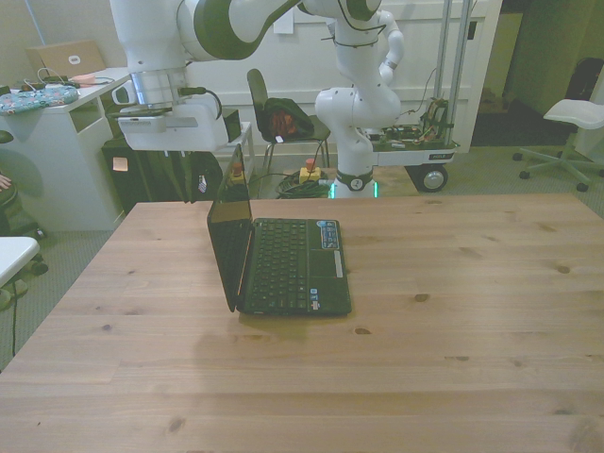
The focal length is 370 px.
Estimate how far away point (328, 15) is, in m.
0.842
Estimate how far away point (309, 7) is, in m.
0.847
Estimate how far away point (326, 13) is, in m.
0.837
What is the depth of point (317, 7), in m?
0.829
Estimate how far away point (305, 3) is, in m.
0.843
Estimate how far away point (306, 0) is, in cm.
83.5
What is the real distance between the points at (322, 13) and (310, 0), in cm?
3.8
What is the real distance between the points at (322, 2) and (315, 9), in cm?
3.6
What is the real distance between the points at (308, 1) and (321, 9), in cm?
3.7
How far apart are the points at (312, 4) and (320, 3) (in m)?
0.024
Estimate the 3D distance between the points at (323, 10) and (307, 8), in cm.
4.9
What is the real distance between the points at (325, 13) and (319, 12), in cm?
1.6
